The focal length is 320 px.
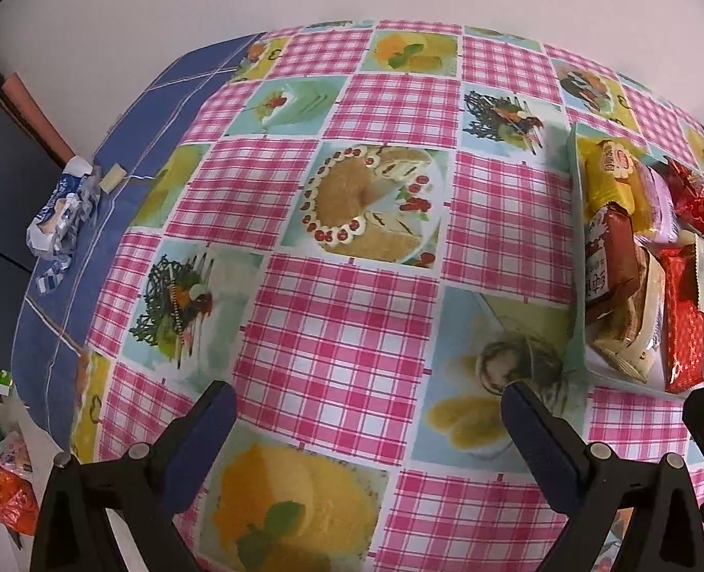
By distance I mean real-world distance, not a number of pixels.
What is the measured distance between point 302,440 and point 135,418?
148mm

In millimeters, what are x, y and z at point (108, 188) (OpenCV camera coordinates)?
(-319, -128, 305)

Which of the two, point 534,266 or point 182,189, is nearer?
point 534,266

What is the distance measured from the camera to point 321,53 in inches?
13.27

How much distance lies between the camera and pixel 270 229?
23.8cm

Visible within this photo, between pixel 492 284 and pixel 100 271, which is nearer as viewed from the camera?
pixel 492 284

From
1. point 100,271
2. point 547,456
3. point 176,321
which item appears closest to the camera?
point 547,456

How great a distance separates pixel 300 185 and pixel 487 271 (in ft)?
0.53

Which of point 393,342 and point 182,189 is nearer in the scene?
point 393,342

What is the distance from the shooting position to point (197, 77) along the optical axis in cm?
38.9

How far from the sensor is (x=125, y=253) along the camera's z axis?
0.26 meters

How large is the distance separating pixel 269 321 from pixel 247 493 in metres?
0.12

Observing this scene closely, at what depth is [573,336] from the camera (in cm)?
15.6

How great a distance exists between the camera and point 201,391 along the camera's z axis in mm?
197

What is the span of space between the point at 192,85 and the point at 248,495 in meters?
0.54

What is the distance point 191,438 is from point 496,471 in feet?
0.54

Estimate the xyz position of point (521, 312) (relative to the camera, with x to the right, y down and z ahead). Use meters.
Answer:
(0.111, 0.017, 0.185)

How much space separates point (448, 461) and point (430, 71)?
0.37 meters

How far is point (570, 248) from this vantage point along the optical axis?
19.5 cm

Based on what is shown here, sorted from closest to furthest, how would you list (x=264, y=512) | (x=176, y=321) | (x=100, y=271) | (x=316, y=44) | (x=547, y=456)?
1. (x=547, y=456)
2. (x=264, y=512)
3. (x=176, y=321)
4. (x=100, y=271)
5. (x=316, y=44)

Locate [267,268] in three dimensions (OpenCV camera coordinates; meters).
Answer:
(-0.062, -0.013, 0.225)

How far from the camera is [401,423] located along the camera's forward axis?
17.1cm

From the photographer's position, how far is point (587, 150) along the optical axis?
7.76 inches
